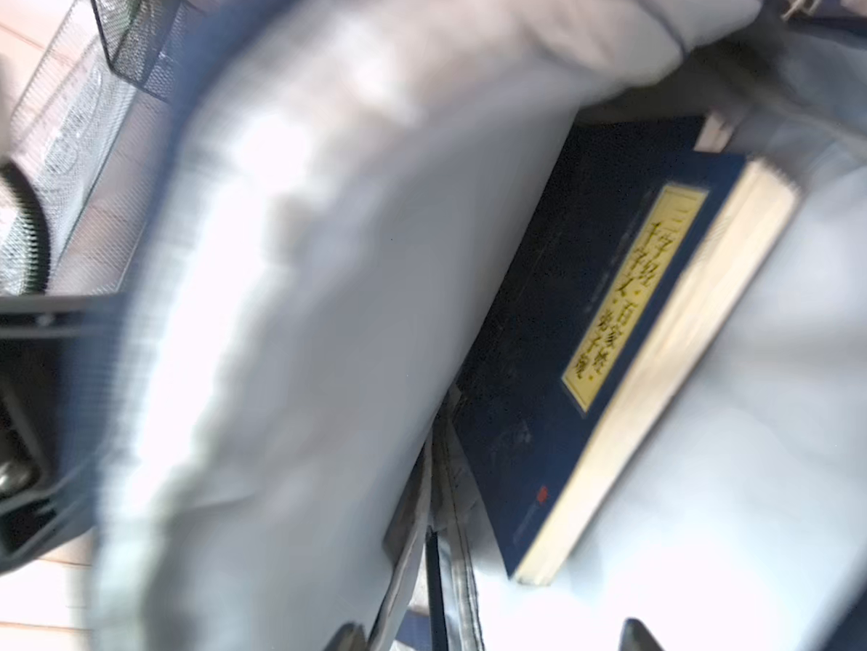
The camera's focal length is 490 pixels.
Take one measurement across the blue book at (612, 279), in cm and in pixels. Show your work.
Real size ≈ 17.2 cm
Opposite edges: (478, 488), (696, 151)
Apparent size = √((696 − 478)² + (488 − 151)²) = 401 px
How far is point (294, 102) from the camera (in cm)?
6.0
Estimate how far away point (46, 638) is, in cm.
54.6
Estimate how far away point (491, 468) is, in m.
0.248
